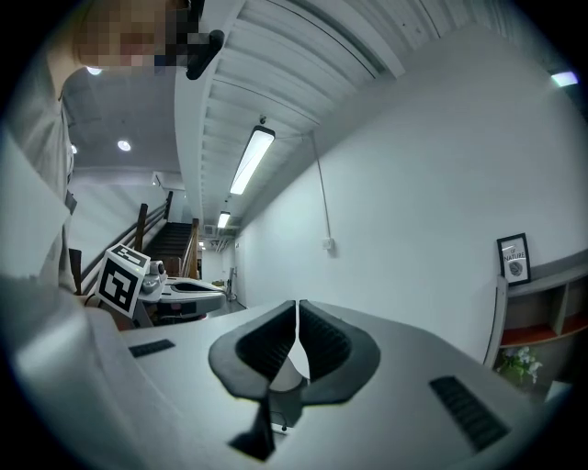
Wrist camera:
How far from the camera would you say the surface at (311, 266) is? 128.3 centimetres.
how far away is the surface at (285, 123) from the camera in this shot The camera is 124.8 centimetres from the surface at (285, 123).
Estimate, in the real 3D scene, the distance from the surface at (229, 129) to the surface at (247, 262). They're about 272.7 centimetres apart.
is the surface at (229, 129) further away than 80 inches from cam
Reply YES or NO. NO.
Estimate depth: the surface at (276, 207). 201.3 centimetres.
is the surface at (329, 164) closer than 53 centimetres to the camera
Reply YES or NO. NO.
